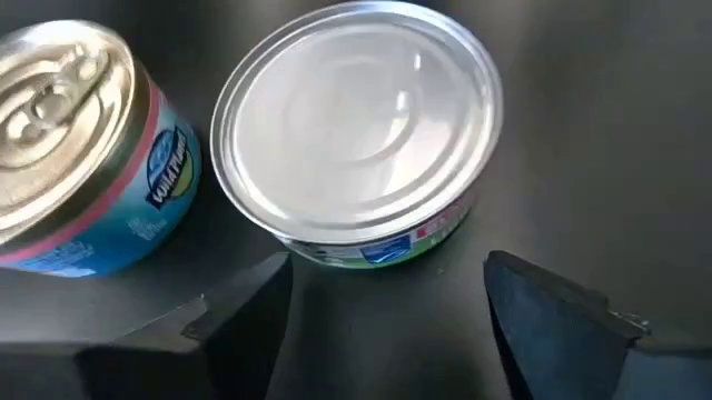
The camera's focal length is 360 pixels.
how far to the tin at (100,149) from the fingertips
9.0 cm.
